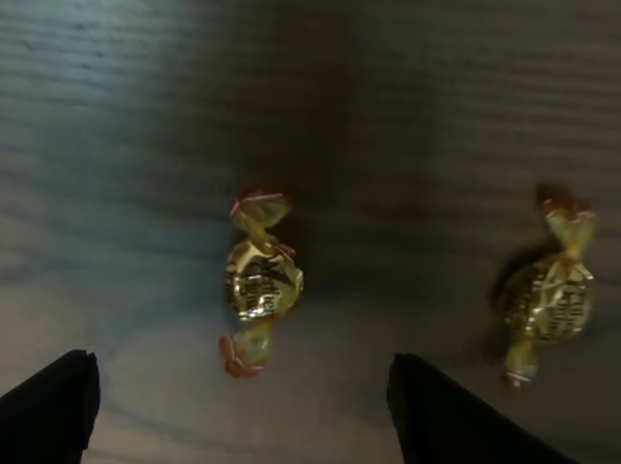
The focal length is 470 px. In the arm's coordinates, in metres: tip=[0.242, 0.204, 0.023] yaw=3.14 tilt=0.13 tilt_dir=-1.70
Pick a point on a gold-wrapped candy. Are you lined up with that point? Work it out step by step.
Gold-wrapped candy: at (262, 271)
Spot straight below the gripper: (250, 290)
Offset right in the image ≈ 0.004 m
Offset up in the image ≈ 0.006 m
Image right, in the arm's axes = (cos(yaw), sin(yaw)) = (cos(3.14), sin(3.14)) = (-1.000, 0.002)
Image up, in the arm's axes = (-sin(yaw), cos(yaw)) = (-0.002, -1.000)
Move = offset right * image right + offset up * image up = 0.004 * (-1.000, 0.002) + 0.006 * (-0.002, -1.000) = (-0.004, -0.006) m
Goal = tip + move = (0.242, 0.204) + (-0.004, -0.006) = (0.238, 0.198) m
Distance to move = sqrt((-0.004)^2 + (-0.006)^2) = 0.007 m
Lined up (within 0.02 m)? 0.007 < 0.02, so yes
